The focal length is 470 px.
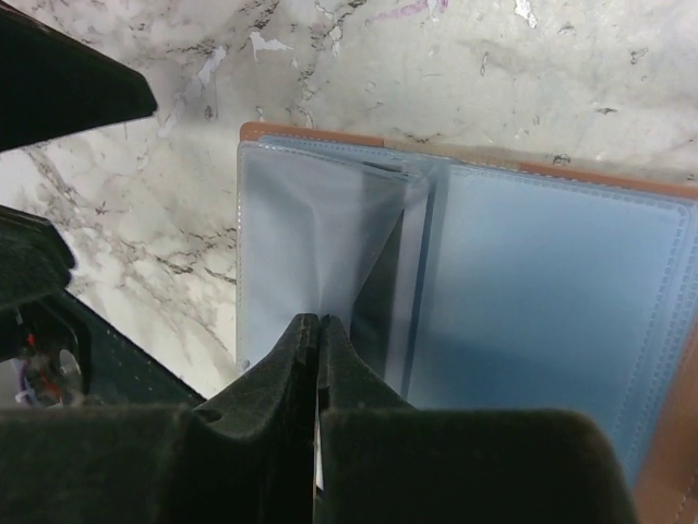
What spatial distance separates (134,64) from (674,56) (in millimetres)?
206

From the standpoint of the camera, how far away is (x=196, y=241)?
0.218 meters

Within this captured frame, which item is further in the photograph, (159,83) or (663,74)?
(159,83)

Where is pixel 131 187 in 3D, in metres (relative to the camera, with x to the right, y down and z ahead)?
(-0.112, -0.038, 0.240)

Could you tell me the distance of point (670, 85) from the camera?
0.338ft

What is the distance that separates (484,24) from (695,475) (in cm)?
12.3

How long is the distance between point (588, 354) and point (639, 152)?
1.95 inches

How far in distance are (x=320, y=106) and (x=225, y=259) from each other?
0.084 metres

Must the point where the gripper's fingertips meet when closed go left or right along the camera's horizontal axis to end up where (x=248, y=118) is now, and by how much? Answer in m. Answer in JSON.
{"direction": "left", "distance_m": 0.030}

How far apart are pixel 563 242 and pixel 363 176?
0.180 feet

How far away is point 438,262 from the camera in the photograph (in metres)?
0.136

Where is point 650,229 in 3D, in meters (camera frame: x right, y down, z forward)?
(0.067, -0.007, 0.106)

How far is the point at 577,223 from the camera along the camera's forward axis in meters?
0.114

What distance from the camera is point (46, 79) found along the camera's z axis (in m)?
0.142

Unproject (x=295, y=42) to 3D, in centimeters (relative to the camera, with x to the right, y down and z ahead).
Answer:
(-1.8, -7.4, 15.8)

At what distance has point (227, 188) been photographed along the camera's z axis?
0.643 feet

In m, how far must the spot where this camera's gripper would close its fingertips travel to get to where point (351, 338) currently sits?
0.011

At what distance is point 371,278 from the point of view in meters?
0.145

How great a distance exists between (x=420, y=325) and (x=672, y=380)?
63 millimetres

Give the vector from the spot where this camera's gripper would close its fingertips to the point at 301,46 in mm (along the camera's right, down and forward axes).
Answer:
(-7, -91, 8)

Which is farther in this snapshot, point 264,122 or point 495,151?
point 264,122

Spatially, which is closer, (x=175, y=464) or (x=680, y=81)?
(x=175, y=464)

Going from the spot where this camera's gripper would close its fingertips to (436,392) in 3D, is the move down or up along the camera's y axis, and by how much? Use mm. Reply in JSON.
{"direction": "down", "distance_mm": 20}

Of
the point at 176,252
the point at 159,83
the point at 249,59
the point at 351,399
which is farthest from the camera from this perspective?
the point at 176,252

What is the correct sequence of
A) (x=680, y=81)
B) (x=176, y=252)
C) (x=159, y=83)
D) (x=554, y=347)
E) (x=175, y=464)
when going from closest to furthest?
(x=175, y=464)
(x=680, y=81)
(x=554, y=347)
(x=159, y=83)
(x=176, y=252)

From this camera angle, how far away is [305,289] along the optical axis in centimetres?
14.9

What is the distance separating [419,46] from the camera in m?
0.133
